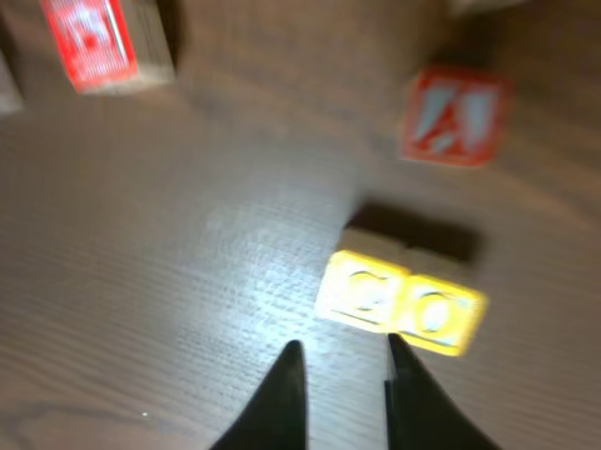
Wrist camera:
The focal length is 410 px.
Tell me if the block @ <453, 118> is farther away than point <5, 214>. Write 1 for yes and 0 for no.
0
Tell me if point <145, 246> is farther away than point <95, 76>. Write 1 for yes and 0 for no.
1
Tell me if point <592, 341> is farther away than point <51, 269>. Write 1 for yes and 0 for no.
0
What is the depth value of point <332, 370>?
20.9cm
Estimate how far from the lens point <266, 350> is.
21.3cm
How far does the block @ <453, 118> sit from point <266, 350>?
14.6cm
